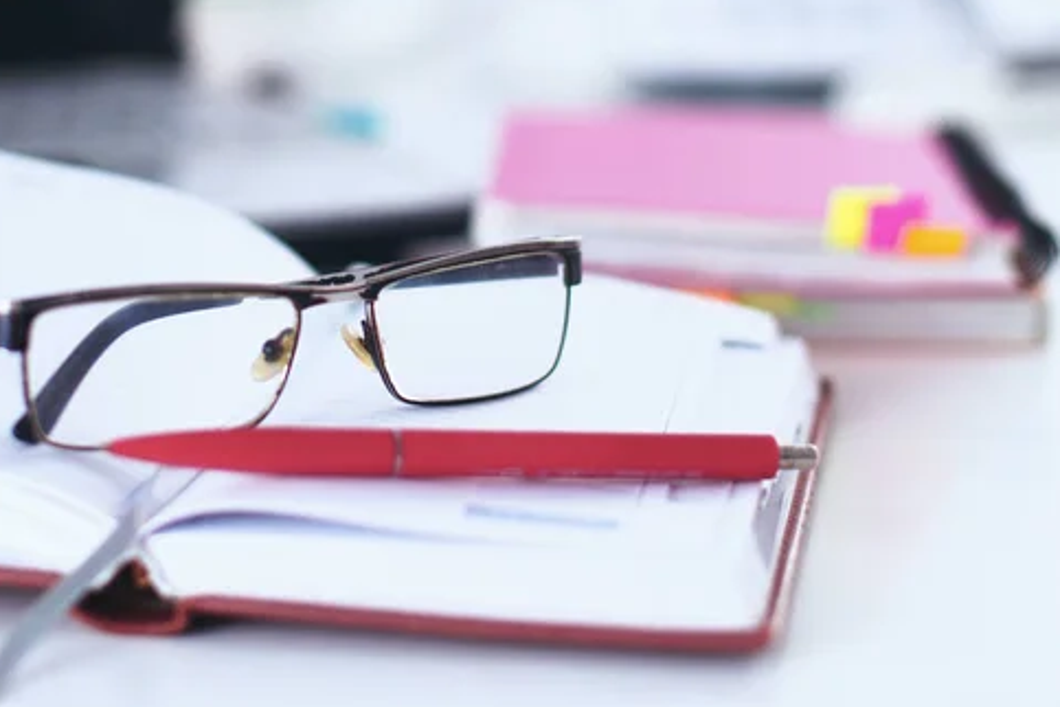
[request] What's the depth to the eyeglass lens near column 156, row 365?
[reply] ~23.2 inches
[request] What is the distance between the eyeglass lens near column 156, row 365 and the eyeglasses near column 253, row 339, measured point to point?
[reply] ~1.0 inches
[request] Compute the real length of the eyeglass lens near column 156, row 365.
[reply] ~2.2 inches
[request] distance camera the eyeglass frame near column 301, row 297
[reply] ~22.3 inches
[request] Report the longest visible dimension of the red pen near column 470, row 453.
[reply] ~5.5 inches
